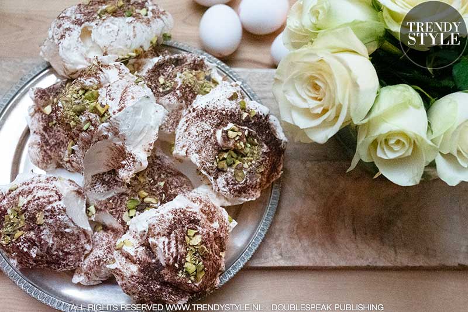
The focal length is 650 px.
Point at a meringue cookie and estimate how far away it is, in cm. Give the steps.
Location: (95, 123)
Edge pixels: (31, 133), (165, 112)
Size in pixels = √((165 − 31)² + (133 − 112)²) = 136 px
True size ≈ 12.2 cm
Depth = focal length × true size / size in pixels = 650 × 12.2 / 136 = 58.3 cm
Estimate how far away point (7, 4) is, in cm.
70.7
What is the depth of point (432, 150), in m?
0.507
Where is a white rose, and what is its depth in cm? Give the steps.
Location: (326, 85)
Edge pixels: (294, 123), (360, 41)
Size in pixels = √((360 − 294)² + (123 − 41)²) = 105 px
True size ≈ 8.2 cm
Depth = focal length × true size / size in pixels = 650 × 8.2 / 105 = 50.8 cm
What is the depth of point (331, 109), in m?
0.508
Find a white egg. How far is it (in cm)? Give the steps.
Location: (220, 30)
Edge pixels: (219, 4), (222, 57)
Size in pixels = √((222 − 219)² + (57 − 4)²) = 53 px
True size ≈ 5.6 cm
Depth = focal length × true size / size in pixels = 650 × 5.6 / 53 = 68.7 cm
